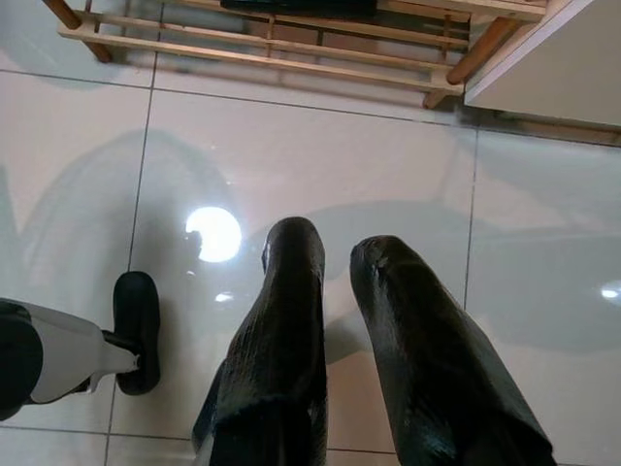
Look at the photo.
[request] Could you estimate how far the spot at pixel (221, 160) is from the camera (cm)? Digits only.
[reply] 67.5
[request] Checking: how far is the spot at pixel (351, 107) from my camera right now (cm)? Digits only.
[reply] 69.6
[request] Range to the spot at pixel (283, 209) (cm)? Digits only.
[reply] 67.8
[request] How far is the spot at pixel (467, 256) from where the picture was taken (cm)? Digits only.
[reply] 71.2
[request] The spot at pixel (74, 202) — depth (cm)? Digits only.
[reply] 65.6
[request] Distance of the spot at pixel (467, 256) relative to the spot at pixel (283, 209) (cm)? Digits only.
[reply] 34.2
